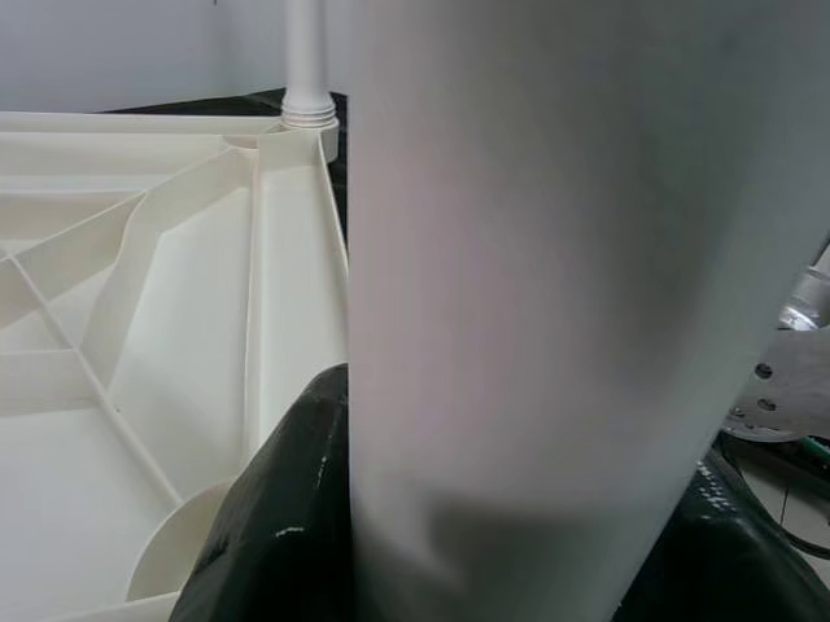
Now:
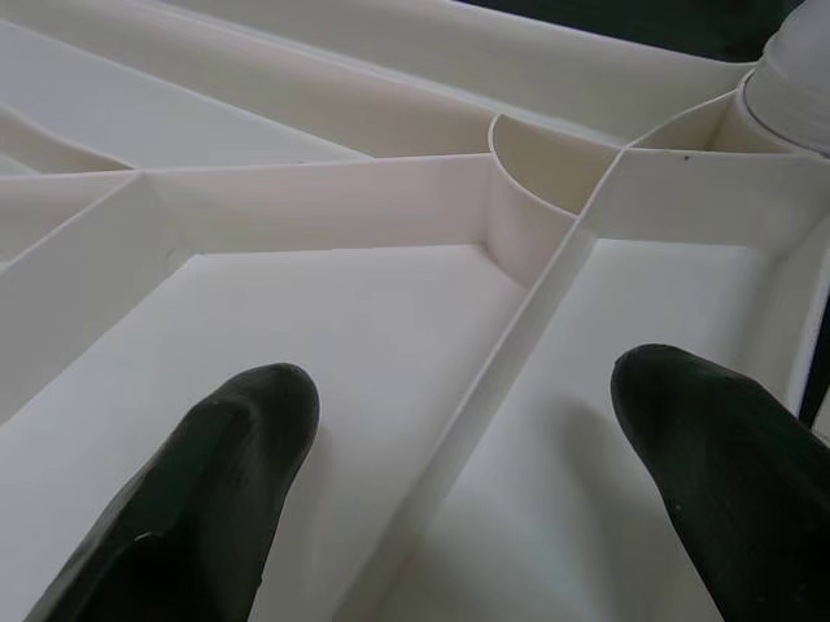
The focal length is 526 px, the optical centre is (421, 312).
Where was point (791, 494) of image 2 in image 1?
on the gripper
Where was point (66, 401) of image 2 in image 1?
out of view
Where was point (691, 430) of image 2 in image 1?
on the gripper
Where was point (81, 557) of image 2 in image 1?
on the gripper
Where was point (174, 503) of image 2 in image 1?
on the gripper
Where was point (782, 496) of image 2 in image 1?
on the gripper
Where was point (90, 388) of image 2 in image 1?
out of view
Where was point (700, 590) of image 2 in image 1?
on the gripper
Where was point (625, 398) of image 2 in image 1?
on the gripper
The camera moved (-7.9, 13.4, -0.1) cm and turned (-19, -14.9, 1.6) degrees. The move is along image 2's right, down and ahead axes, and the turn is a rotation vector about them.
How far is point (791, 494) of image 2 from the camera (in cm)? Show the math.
Same point in image 1: it moves with the camera, so can't triangulate
Depth ≈ 5.8 cm
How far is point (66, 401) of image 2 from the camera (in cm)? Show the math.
Same point in image 1: out of view, so can't triangulate
Depth ≈ 14.8 cm
